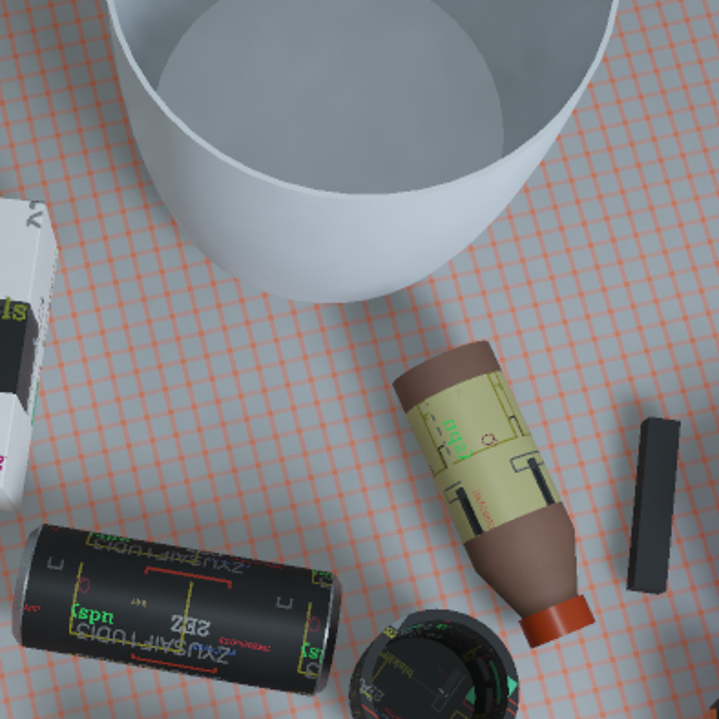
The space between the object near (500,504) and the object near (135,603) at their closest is 5.7cm.
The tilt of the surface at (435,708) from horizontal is 0°.
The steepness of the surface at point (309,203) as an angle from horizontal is 89°.
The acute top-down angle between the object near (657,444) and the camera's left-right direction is 83°.
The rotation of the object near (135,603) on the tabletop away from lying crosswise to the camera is 8°.
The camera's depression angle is 74°.
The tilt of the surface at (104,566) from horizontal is 23°.
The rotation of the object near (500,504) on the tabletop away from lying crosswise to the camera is 67°.
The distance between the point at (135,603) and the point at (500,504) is 15.9cm.
